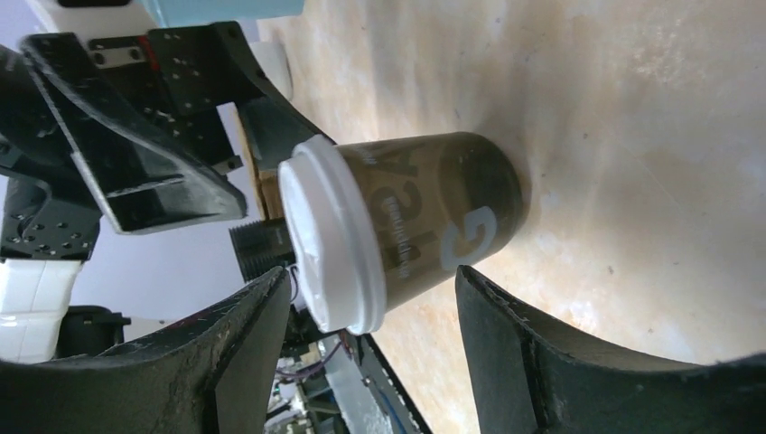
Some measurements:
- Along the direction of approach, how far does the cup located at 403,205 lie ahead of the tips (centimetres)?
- about 2.5 centimetres
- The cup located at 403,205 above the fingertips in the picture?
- yes
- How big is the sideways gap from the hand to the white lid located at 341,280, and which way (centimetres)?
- left by 1.2 centimetres
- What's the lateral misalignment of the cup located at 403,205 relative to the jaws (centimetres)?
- right by 1.2 centimetres
